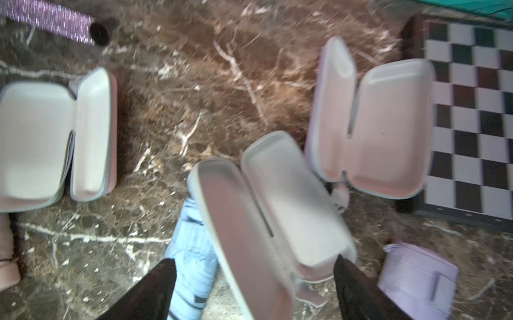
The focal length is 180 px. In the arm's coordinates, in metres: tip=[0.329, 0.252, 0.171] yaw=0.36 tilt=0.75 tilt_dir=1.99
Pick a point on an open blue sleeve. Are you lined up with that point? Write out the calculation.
Open blue sleeve: pixel (271, 210)
Where the gripper would land, going straight down: (261, 239)
Error right in the image ≈ 0.014 m
Error up in the image ≈ 0.034 m
Image right, in the arm's axes = (cos(yaw), sin(yaw)) = (cos(0.36), sin(0.36)) = (0.936, 0.352)
Image up, in the arm's axes = (-sin(yaw), cos(yaw)) = (-0.352, 0.936)
Move = error right × image right + error up × image up = 0.014 × (0.936, 0.352) + 0.034 × (-0.352, 0.936) = (0.001, 0.037) m
New position = tip + move = (0.329, 0.252) + (0.001, 0.037) = (0.330, 0.289) m
Length of the move = √(0.001² + 0.037²) = 0.037 m
Lined up (within 0.02 m)? 0.037 ≥ 0.02, so no
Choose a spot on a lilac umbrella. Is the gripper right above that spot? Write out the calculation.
Lilac umbrella: pixel (416, 279)
Where the gripper would land, going straight down: (261, 239)
Error right in the image ≈ 0.170 m
Error up in the image ≈ -0.033 m
Image right, in the arm's axes = (cos(yaw), sin(yaw)) = (cos(0.36), sin(0.36)) = (0.936, 0.352)
Image up, in the arm's axes = (-sin(yaw), cos(yaw)) = (-0.352, 0.936)
Move = error right × image right + error up × image up = 0.170 × (0.936, 0.352) + (-0.033) × (-0.352, 0.936) = (0.171, 0.029) m
New position = tip + move = (0.329, 0.252) + (0.171, 0.029) = (0.500, 0.281) m
Length of the move = √(0.171² + 0.029²) = 0.173 m
Lined up (within 0.02 m)? 0.173 ≥ 0.02, so no
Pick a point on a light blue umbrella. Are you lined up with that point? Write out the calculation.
Light blue umbrella: pixel (191, 249)
Where the gripper would land, going straight down: (261, 239)
Error right in the image ≈ -0.080 m
Error up in the image ≈ -0.008 m
Image right, in the arm's axes = (cos(yaw), sin(yaw)) = (cos(0.36), sin(0.36)) = (0.936, 0.352)
Image up, in the arm's axes = (-sin(yaw), cos(yaw)) = (-0.352, 0.936)
Move = error right × image right + error up × image up = -0.080 × (0.936, 0.352) + (-0.008) × (-0.352, 0.936) = (-0.072, -0.036) m
New position = tip + move = (0.329, 0.252) + (-0.072, -0.036) = (0.257, 0.216) m
Length of the move = √((-0.072)² + (-0.036)²) = 0.080 m
Lined up (within 0.02 m)? 0.080 ≥ 0.02, so no
